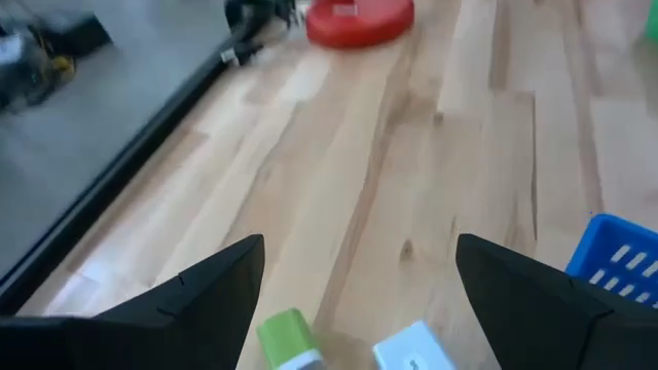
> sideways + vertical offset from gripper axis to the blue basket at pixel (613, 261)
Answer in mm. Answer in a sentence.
The sideways and vertical offset from the gripper's axis to the blue basket at pixel (613, 261) is 145 mm to the right and 45 mm down.
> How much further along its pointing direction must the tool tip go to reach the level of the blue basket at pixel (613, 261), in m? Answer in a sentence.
In the gripper's forward direction, the gap from the tips to the blue basket at pixel (613, 261) measures 0.061 m.
